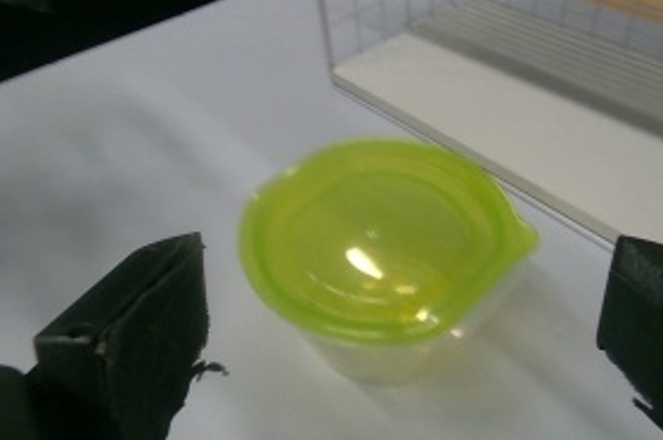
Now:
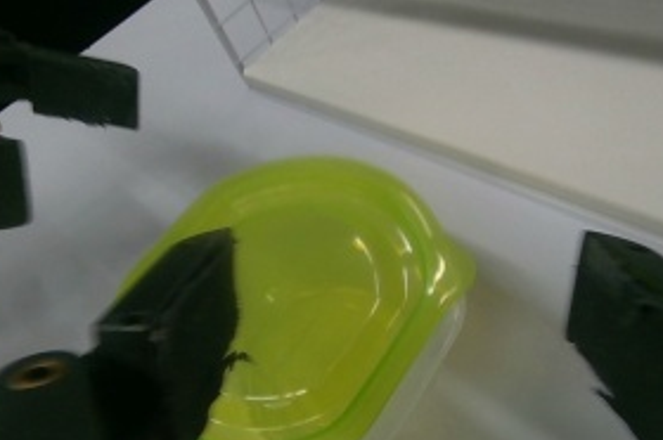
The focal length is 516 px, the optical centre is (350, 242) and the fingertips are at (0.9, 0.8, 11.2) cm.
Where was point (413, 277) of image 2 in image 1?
[488, 244]
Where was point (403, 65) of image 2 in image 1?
[474, 97]
